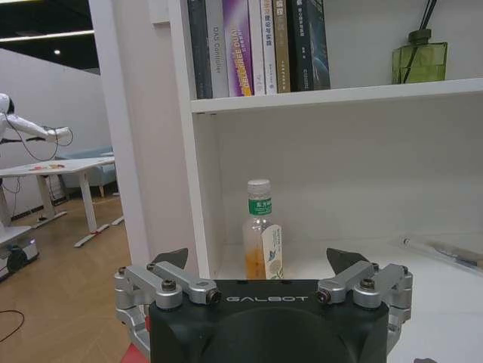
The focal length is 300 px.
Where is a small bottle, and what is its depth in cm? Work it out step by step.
Location: (262, 234)
Edge pixels: (243, 230), (280, 228)
Span in the image = √((280 - 243)² + (230 - 228)²) = 37 px
Actual span ≈ 6.7 cm
Depth = focal length · actual span / span in the image = 300 · 6.7 / 37 = 54.3 cm
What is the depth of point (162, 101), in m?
0.702
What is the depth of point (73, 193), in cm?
491.9
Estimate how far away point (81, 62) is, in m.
5.342
